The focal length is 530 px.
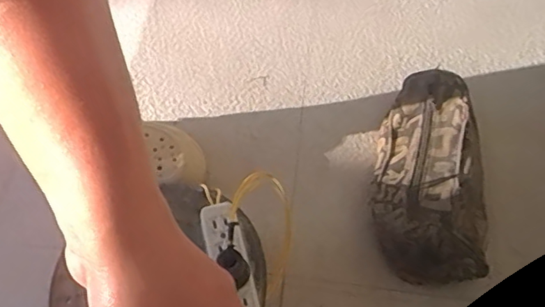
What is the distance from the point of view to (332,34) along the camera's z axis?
89.8cm

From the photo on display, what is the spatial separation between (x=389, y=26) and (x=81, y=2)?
0.752 metres

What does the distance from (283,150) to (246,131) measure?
68 millimetres

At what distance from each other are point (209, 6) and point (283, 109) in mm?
256

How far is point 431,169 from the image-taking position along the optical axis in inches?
27.20

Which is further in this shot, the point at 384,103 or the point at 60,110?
the point at 384,103

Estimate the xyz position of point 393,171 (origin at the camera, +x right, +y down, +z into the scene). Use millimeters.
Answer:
(162, 25, 711)

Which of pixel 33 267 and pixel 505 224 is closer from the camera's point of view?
pixel 33 267

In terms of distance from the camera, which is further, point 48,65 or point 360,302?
point 360,302

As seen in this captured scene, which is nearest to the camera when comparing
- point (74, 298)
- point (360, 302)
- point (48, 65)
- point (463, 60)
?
point (48, 65)

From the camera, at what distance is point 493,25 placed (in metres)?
0.878

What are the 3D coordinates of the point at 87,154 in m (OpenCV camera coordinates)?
(-0.076, 0.000, 0.217)

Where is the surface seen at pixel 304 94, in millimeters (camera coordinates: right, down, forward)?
(50, -94, 842)

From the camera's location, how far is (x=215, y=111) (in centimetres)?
83.4

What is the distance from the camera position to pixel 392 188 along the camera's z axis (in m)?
0.695

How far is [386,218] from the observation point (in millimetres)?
669

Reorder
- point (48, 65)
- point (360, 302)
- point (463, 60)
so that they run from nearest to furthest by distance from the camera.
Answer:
1. point (48, 65)
2. point (360, 302)
3. point (463, 60)

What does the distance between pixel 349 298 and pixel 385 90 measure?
0.331 metres

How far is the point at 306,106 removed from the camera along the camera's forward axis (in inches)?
32.71

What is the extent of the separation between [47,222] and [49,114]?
607mm

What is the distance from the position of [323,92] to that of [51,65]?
2.177ft

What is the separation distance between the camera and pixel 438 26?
0.892 m

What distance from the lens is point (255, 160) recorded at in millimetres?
790
